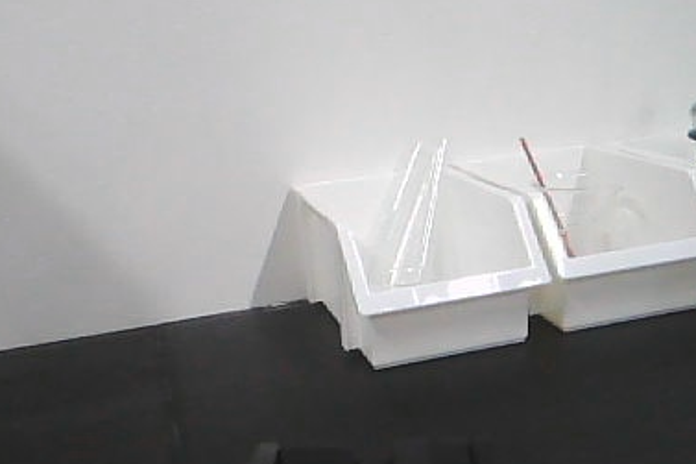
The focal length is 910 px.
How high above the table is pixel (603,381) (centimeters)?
Roughly 0 cm
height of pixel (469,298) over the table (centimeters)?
Roughly 5 cm
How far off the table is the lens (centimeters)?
Roughly 27 cm
